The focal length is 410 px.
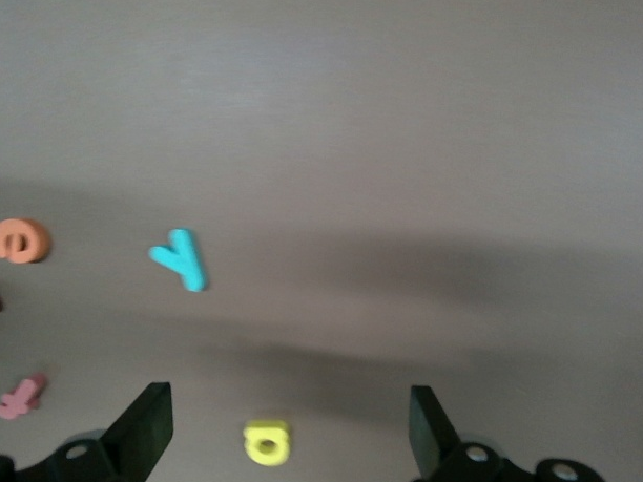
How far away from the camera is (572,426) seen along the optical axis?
0.231 meters

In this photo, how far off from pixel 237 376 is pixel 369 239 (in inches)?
4.39

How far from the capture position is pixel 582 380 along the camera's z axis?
8.90 inches

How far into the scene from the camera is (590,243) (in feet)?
0.699

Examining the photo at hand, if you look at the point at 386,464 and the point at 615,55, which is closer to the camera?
the point at 615,55

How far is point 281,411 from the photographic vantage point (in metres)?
0.240

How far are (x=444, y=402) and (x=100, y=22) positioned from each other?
0.279 metres

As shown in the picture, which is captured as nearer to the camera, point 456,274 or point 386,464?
point 456,274

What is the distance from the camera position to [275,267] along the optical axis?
8.86 inches

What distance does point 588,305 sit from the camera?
0.219m

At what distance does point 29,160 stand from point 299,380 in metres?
0.196

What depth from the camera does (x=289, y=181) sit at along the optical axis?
21.7cm

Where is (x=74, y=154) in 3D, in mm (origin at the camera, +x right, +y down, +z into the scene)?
(-136, -47, 221)

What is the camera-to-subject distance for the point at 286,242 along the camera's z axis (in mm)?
222

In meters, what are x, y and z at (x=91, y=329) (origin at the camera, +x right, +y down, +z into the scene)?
(-0.136, 0.052, 0.238)

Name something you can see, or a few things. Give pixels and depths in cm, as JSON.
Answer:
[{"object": "yellow bowl-and-stem letter", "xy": [267, 442], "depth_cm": 24.2}]

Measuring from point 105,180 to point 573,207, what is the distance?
0.251 metres

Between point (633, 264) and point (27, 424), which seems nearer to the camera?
point (633, 264)
